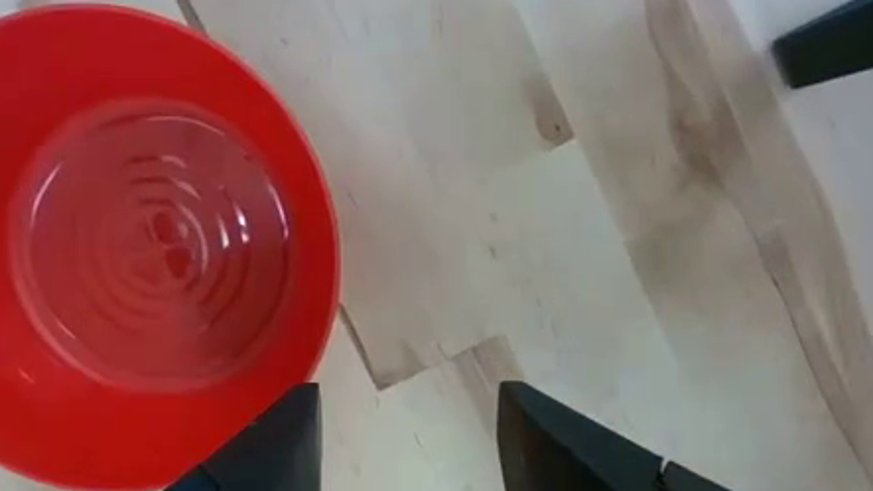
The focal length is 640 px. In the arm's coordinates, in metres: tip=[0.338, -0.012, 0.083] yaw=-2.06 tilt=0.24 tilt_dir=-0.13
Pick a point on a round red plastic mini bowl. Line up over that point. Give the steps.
Round red plastic mini bowl: at (87, 432)
Spot straight below the gripper: (422, 330)
Error right in the picture ≈ -0.094 m
Error up in the picture ≈ -0.025 m
Picture right, in the arm's axes = (cos(yaw), sin(yaw)) = (cos(-2.06), sin(-2.06)) = (-0.470, -0.883)
Picture up, in the arm's axes = (-sin(yaw), cos(yaw)) = (0.883, -0.470)
Move = error right · picture right + error up · picture up = -0.094 · (-0.470, -0.883) + (-0.025) · (0.883, -0.470) = (0.022, 0.095) m
Target = tip + move = (0.338, -0.012) + (0.022, 0.095) = (0.360, 0.083) m
Distance to move = √(0.022² + 0.095²) = 0.098 m
Lined up before the move (within 0.02 m)? 0.098 ≥ 0.02, so no
